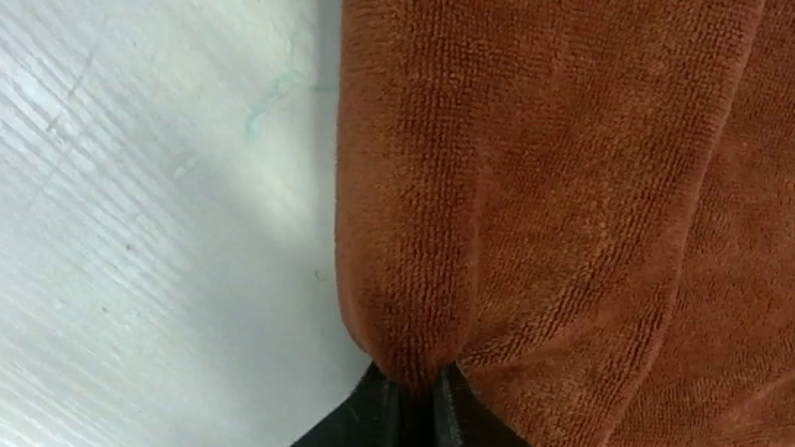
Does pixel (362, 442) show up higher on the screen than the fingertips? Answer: no
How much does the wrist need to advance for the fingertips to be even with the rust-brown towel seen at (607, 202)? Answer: 1.0 inches
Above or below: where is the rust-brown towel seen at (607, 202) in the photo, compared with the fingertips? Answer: above
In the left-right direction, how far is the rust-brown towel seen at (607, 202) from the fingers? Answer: right: 1.8 inches
